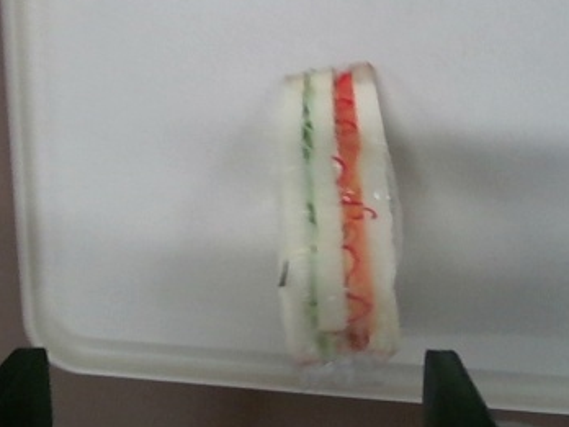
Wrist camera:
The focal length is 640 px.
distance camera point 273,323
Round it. Approximately 38 centimetres.
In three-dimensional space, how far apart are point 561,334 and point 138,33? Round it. Approximately 29 centimetres.
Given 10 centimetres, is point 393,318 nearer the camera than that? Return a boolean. False
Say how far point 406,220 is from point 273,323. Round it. Approximately 10 centimetres.
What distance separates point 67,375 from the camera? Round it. Approximately 41 centimetres.
